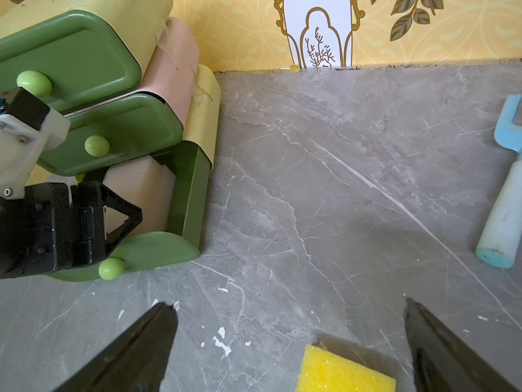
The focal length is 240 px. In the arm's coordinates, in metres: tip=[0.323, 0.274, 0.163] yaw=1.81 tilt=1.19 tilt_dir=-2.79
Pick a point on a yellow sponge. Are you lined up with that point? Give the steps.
Yellow sponge: at (329, 372)
Going straight down, the gripper lands at: (330, 360)
Error right in the picture ≈ -0.002 m
Error up in the picture ≈ -0.008 m
Picture right, in the arm's axes = (cos(yaw), sin(yaw)) = (cos(1.81), sin(1.81)) = (-0.237, 0.972)
Picture up, in the arm's axes = (-sin(yaw), cos(yaw)) = (-0.972, -0.237)
Move = error right · picture right + error up · picture up = -0.002 · (-0.237, 0.972) + (-0.008) · (-0.972, -0.237) = (0.008, 0.000) m
New position = tip + move = (0.323, 0.274) + (0.008, 0.000) = (0.331, 0.274) m
Length of the move = √(0.008² + 0.000²) = 0.008 m
Lined up (within 0.02 m)? 0.008 < 0.02, so yes
